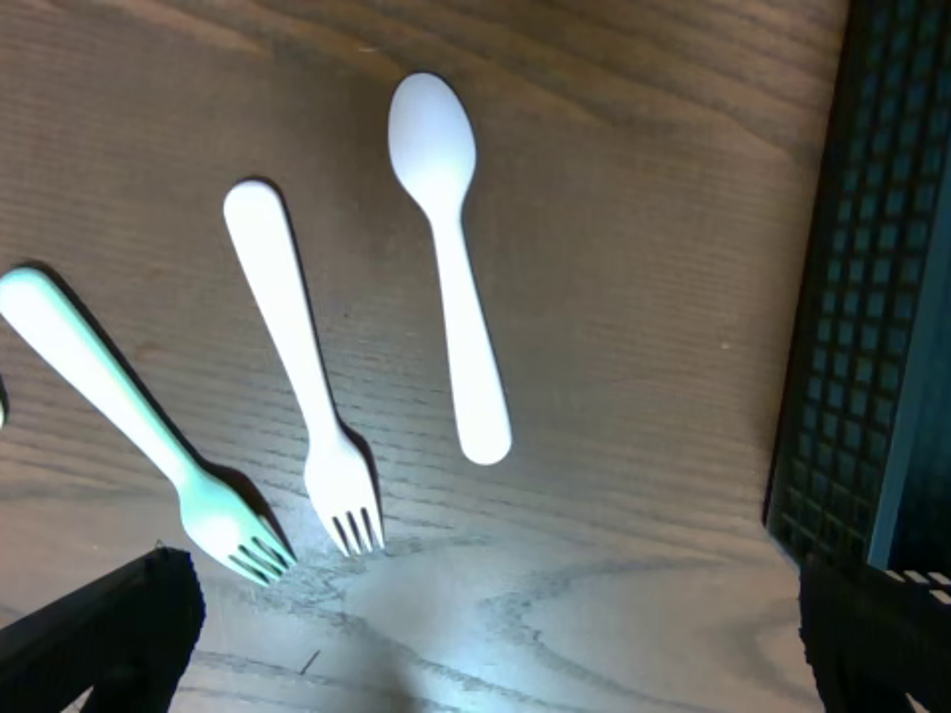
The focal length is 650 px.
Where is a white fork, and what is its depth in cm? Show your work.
Position in the image: (337, 472)
Endpoints: (241, 182), (361, 551)
Size in the image = √((361 - 241)² + (551 - 182)²) = 388 px
True size ≈ 16.1 cm
Distance = focal length · true size / size in the image = 650 · 16.1 / 388 = 27.0 cm
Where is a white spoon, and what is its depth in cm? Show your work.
Position in the image: (430, 129)
Endpoints: (421, 73), (477, 461)
Size in the image = √((477 - 421)² + (461 - 73)²) = 392 px
True size ≈ 16.1 cm
Distance = focal length · true size / size in the image = 650 · 16.1 / 392 = 26.7 cm
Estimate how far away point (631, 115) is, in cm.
26.7
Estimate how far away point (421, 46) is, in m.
0.254
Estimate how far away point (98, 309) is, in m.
0.254
